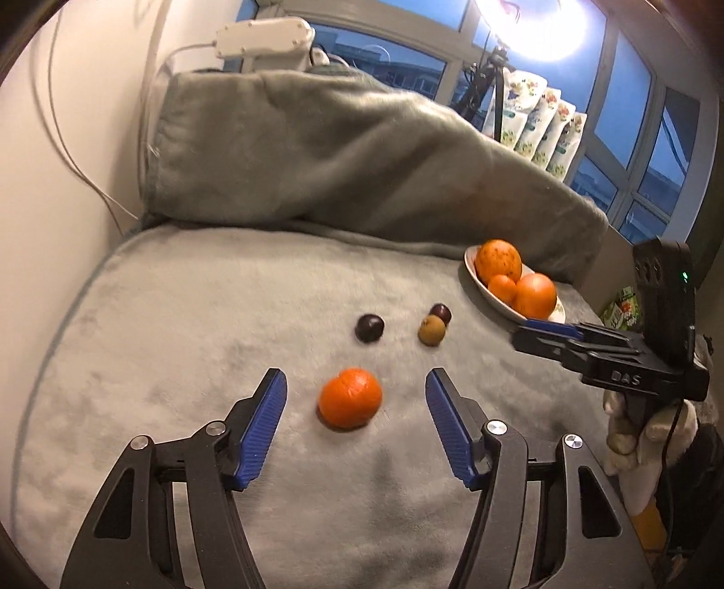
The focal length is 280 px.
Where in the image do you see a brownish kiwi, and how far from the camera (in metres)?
[431, 330], 0.244 metres

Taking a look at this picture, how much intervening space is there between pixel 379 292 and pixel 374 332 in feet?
0.232

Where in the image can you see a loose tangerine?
(351, 399)

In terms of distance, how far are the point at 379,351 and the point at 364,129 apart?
0.237 meters

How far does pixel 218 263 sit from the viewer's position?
10.11 inches

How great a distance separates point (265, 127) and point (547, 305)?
1.288 ft

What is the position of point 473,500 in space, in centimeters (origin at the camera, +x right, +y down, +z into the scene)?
(7.7, 13.3, 13.8)

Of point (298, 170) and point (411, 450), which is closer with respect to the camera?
point (411, 450)

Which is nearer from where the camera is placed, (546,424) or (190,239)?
(546,424)

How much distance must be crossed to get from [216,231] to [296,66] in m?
0.223

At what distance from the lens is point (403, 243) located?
0.389m

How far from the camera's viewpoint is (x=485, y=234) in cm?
40.2

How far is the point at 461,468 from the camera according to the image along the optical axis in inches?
2.55

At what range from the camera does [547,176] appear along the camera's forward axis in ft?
1.123

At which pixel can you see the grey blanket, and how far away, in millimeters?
(181,340), 180 millimeters

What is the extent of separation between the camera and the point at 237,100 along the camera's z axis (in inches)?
9.00

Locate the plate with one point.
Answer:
(473, 272)

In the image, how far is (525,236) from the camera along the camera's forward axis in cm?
41.2

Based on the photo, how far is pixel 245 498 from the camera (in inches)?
4.50

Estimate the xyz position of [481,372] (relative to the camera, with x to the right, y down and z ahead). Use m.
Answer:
(0.118, 0.067, 0.238)

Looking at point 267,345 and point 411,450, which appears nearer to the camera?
point 411,450
